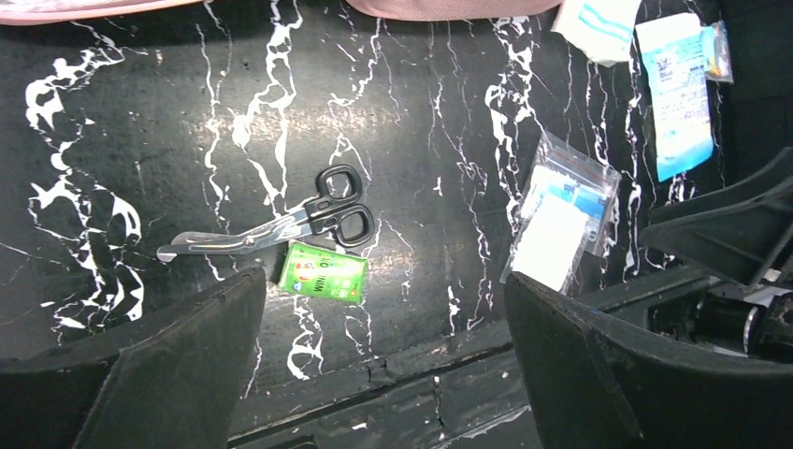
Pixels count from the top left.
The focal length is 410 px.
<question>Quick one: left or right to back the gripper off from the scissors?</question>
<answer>right</answer>
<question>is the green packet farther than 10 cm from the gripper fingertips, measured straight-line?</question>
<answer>yes</answer>
